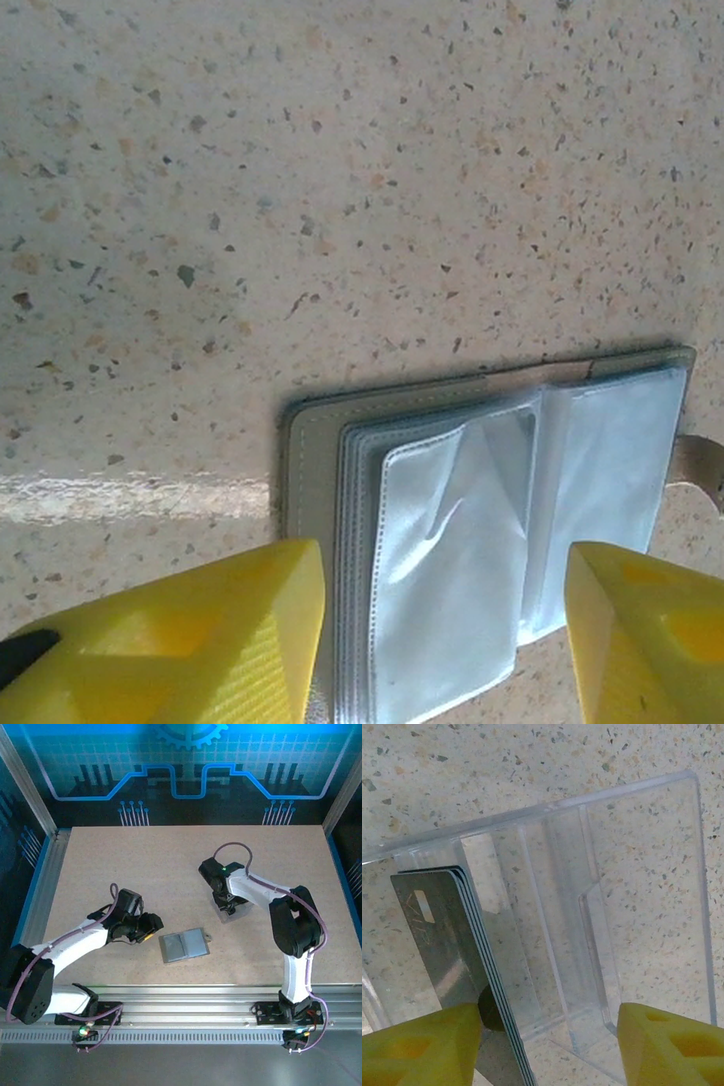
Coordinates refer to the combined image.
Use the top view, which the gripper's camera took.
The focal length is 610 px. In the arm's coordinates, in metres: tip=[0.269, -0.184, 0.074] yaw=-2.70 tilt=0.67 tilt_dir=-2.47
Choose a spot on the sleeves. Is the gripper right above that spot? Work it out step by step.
Sleeves: at (443, 599)
Spot straight below the gripper: (284, 429)
Gap right in the image ≈ 0.036 m
Gap up in the image ≈ -0.059 m
Image right, in the arm's axes = (cos(yaw), sin(yaw)) = (cos(-2.70), sin(-2.70)) = (-0.904, -0.427)
Image up, in the arm's axes = (-sin(yaw), cos(yaw)) = (0.427, -0.904)
Move = gap right × image right + gap up × image up = 0.036 × (-0.904, -0.427) + (-0.059) × (0.427, -0.904) = (-0.058, 0.038) m
New position = tip + move = (0.269, -0.184) + (-0.058, 0.038) = (0.211, -0.146) m
Distance to move = √((-0.058)² + 0.038²) = 0.069 m
Lined up (within 0.02 m)? 0.069 ≥ 0.02, so no
